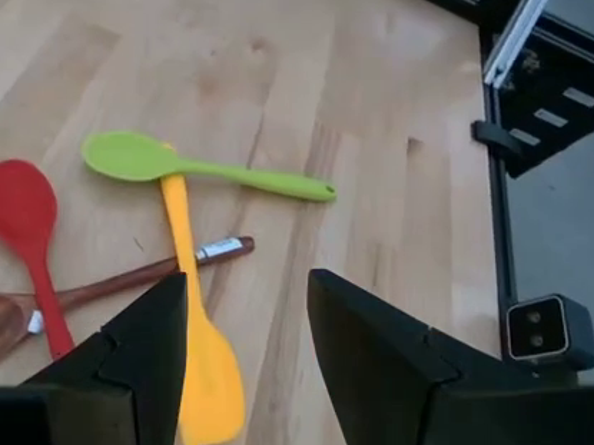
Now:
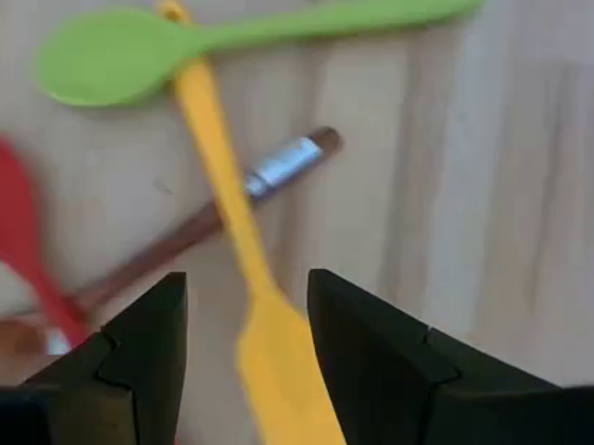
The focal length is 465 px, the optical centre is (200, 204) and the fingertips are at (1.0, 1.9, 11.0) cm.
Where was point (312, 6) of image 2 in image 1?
[249, 171]
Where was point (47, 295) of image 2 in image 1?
[43, 286]
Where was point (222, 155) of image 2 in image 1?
[184, 231]
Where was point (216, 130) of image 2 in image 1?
[184, 215]
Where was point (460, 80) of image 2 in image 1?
[322, 235]
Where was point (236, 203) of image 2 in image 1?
[188, 257]
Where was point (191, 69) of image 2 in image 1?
[176, 179]
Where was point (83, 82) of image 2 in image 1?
[111, 163]
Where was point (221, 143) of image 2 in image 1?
[184, 224]
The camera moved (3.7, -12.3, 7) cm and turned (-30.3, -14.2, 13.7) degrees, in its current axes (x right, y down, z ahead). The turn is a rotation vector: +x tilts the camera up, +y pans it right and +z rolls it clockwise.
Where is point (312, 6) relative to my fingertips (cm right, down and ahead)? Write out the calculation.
In image 1: (249, 171)
Lens distortion: small
Without the rotation = (249, 171) rotated by (30.3, 14.2, -13.7) degrees = (350, -157)
Disparity in y = -157 - 6 = -163 px
Pixels from centre = -157 - 204 = -361 px
Depth = (focal length * move down - pixels from centre * move ahead) / disparity = (465 * (-12.3) - (-361) * 7) / (-163) = (-5719.5 - (-2527)) / (-163) = -3192.5 / (-163) = 19.6 cm
Right of the camera = (x - centre x) * depth / focal length = (312 - 200) * 19.6 / 465 = 4.7 cm
Down from the camera = (y - centre y) * depth / focal length = (6 - 204) * 19.6 / 465 = -8.3 cm
Offset = (right, down, depth) - fingertips = (4.7, -8.3, 19.6) - (1.0, 1.9, 11.0) = (3.7, -10.2, 8.6) cm
Is that point where the fingertips would close? no
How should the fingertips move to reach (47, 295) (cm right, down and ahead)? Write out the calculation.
In image 1: (43, 286)
Lens distortion: small
Without the rotation = (43, 286) rotated by (30.3, 14.2, -13.7) degrees = (156, 57)
Disparity in y = 57 - 295 = -238 px
Pixels from centre = 57 - 204 = -147 px
Depth = (focal length * move down - pixels from centre * move ahead) / disparity = (465 * (-12.3) - (-147) * 7) / (-238) = (-5719.5 - (-1029)) / (-238) = -4690.5 / (-238) = 19.7 cm
Right of the camera = (x - centre x) * depth / focal length = (47 - 200) * 19.7 / 465 = -6.5 cm
Down from the camera = (y - centre y) * depth / focal length = (295 - 204) * 19.7 / 465 = 3.9 cm
Offset = (right, down, depth) - fingertips = (-6.5, 3.9, 19.7) - (1.0, 1.9, 11.0) = (-7.5, 2.0, 8.7) cm
Is that point where the fingertips would close? no
